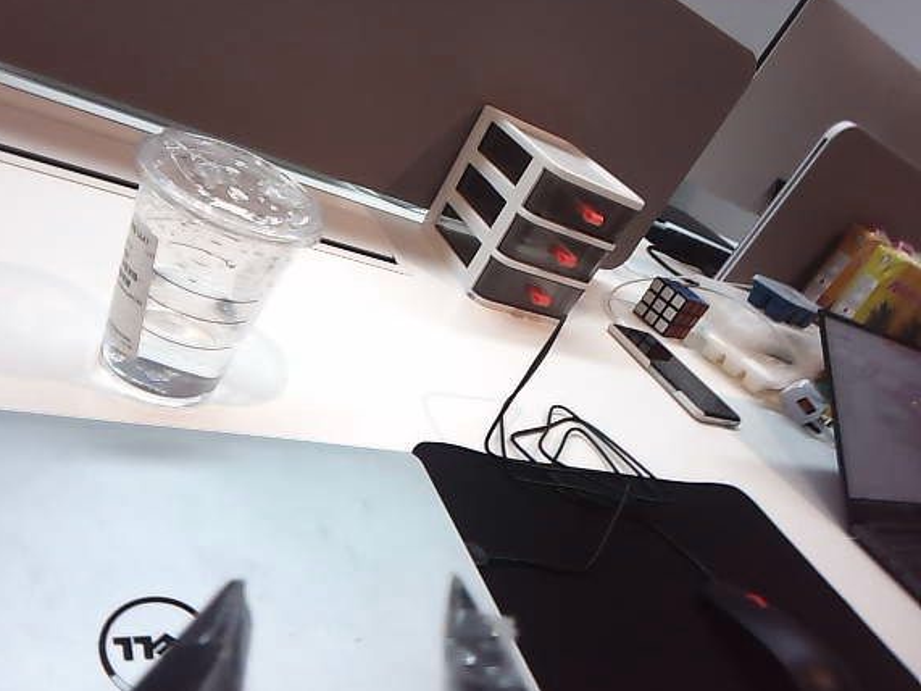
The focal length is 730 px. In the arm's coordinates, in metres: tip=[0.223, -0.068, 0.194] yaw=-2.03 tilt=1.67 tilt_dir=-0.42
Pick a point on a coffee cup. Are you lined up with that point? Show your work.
Coffee cup: at (204, 284)
Spot straight below the gripper: below the picture
Gap right in the picture ~ -0.063 m
Gap up in the picture ~ 0.245 m
Picture right, in the arm's axes = (cos(yaw), sin(yaw)) = (cos(-2.03), sin(-2.03)) = (-0.443, -0.896)
Picture up, in the arm's axes = (-sin(yaw), cos(yaw)) = (0.896, -0.443)
Move = gap right * picture right + gap up * picture up = -0.063 * (-0.443, -0.896) + 0.245 * (0.896, -0.443) = (0.247, -0.052) m
New position = tip + move = (0.223, -0.068) + (0.247, -0.052) = (0.470, -0.120) m
Distance to move = sqrt(0.247**2 + (-0.052)**2) = 0.252 m
Lined up (within 0.02 m)? 0.252 >= 0.02, so no
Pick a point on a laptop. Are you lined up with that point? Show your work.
Laptop: at (131, 573)
Spot straight below the gripper: below the picture
Gap right in the picture ~ -0.037 m
Gap up in the picture ~ 0.138 m
Picture right, in the arm's axes = (cos(yaw), sin(yaw)) = (cos(-2.03), sin(-2.03)) = (-0.443, -0.896)
Picture up, in the arm's axes = (-sin(yaw), cos(yaw)) = (0.896, -0.443)
Move = gap right * picture right + gap up * picture up = -0.037 * (-0.443, -0.896) + 0.138 * (0.896, -0.443) = (0.140, -0.028) m
New position = tip + move = (0.223, -0.068) + (0.140, -0.028) = (0.363, -0.096) m
Distance to move = sqrt(0.140**2 + (-0.028)**2) = 0.143 m
Lined up (within 0.02 m)? 0.143 >= 0.02, so no
